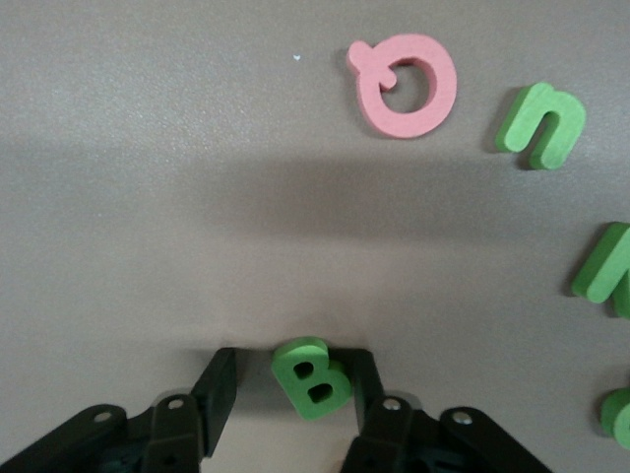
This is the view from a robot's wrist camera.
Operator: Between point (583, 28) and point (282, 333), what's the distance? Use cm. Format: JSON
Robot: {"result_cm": 15.4}
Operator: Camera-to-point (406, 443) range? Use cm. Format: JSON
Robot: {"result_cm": 9.5}
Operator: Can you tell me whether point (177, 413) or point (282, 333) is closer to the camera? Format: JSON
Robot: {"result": "point (177, 413)"}
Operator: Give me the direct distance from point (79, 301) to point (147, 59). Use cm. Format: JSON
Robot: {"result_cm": 9.5}
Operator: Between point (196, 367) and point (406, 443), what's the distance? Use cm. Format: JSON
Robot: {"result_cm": 9.4}
